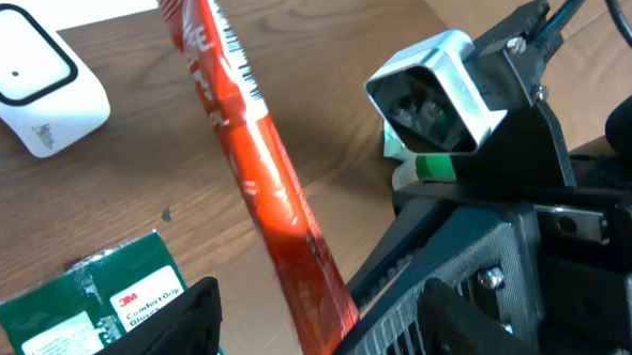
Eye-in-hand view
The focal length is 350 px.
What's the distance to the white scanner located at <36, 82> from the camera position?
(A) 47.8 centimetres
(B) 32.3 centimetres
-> B
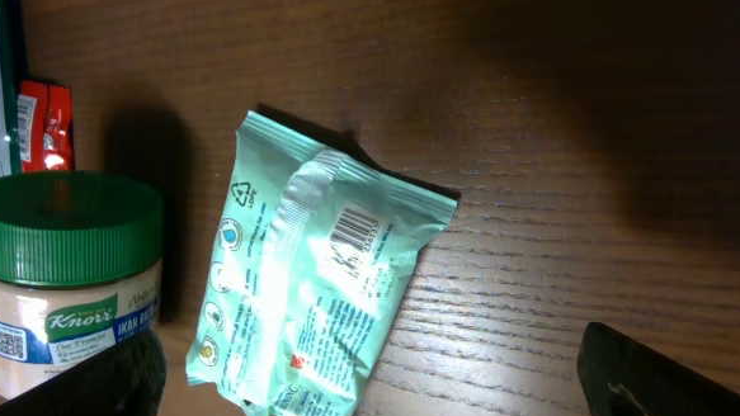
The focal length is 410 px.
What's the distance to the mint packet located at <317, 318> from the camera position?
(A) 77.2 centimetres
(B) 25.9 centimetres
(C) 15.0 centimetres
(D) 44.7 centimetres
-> C
